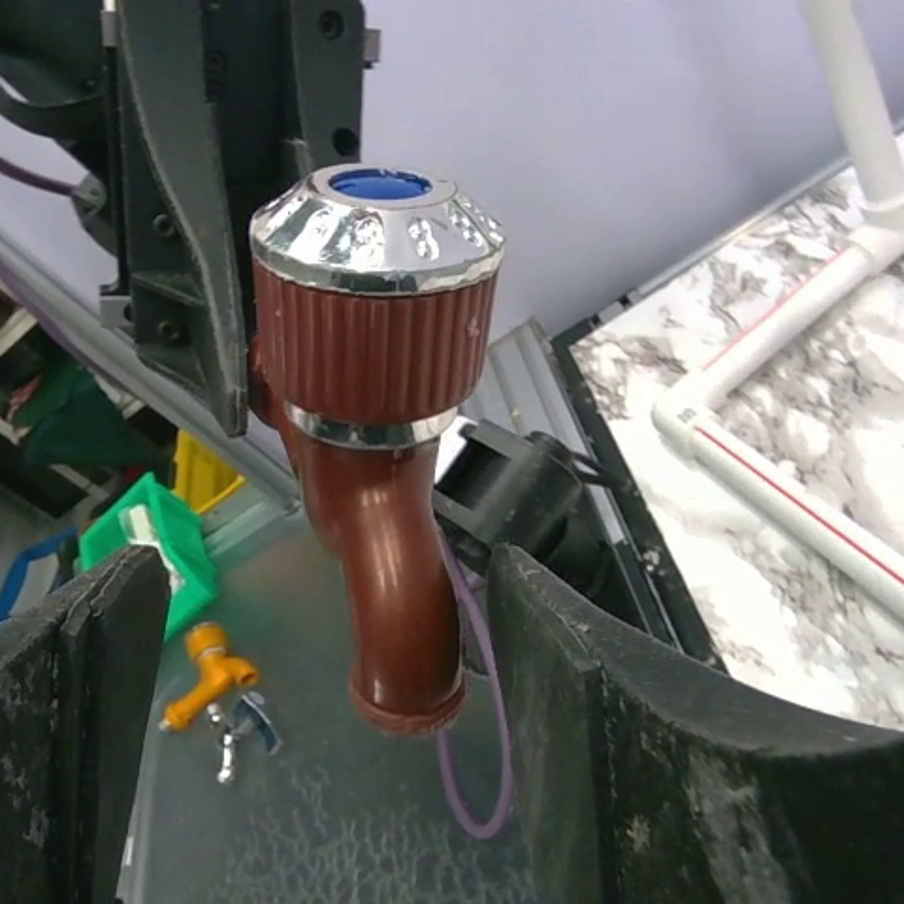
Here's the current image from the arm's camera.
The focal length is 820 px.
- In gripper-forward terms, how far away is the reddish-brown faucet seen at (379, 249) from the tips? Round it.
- 1 cm
